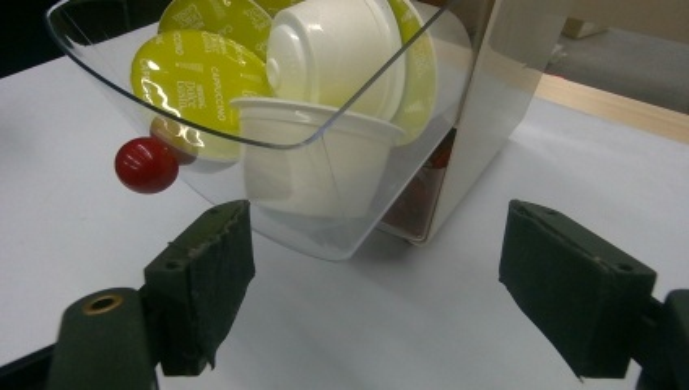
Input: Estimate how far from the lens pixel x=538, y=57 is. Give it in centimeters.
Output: About 20.8 centimeters
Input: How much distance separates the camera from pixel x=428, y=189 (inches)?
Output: About 6.8 inches
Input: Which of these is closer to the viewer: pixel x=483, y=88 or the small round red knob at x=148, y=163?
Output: The small round red knob at x=148, y=163
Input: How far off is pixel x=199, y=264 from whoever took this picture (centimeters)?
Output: About 6.6 centimeters
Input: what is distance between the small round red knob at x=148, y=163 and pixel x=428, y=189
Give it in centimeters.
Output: About 12.1 centimeters
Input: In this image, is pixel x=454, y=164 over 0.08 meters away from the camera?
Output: Yes
